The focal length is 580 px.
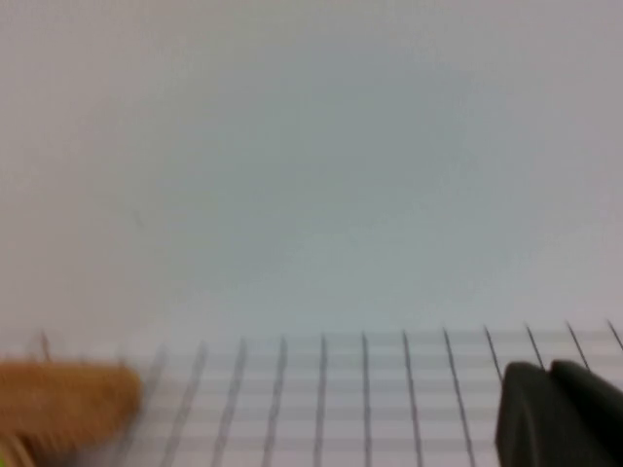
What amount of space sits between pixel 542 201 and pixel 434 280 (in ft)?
0.452

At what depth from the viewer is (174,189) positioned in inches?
23.15

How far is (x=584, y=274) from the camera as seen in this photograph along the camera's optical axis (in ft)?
2.113

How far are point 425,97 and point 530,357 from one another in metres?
0.316

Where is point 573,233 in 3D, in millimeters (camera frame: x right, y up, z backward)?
(282, 7, -615)

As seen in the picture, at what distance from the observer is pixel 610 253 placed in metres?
0.628

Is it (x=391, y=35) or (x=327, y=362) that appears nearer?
(x=391, y=35)

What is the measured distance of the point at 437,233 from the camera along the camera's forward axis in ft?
2.014

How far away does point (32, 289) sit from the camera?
651 millimetres

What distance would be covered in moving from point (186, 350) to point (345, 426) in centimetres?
20.9

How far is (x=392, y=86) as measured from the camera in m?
0.531

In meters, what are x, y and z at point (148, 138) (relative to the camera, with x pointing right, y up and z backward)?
(-0.147, 0.097, -0.560)

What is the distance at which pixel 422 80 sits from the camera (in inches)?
20.80

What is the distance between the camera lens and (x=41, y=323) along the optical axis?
67.8 cm

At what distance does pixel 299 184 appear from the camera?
586 millimetres

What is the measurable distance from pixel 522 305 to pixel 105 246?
464mm

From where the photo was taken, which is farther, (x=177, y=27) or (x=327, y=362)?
(x=327, y=362)

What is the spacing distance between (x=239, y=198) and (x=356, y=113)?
146 mm

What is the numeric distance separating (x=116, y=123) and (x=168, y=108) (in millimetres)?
53

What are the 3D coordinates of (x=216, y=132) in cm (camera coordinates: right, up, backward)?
(-8.2, 10.2, -55.7)
